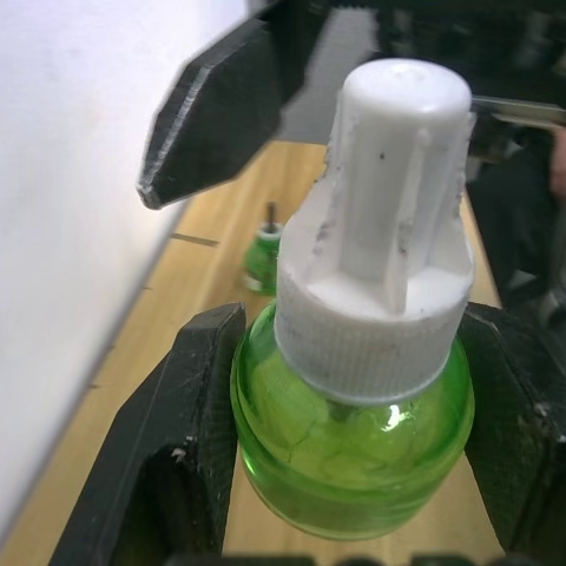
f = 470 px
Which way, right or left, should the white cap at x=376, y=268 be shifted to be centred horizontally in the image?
Left.

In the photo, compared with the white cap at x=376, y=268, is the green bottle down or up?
Down.

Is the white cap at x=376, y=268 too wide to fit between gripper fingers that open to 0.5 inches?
Yes.

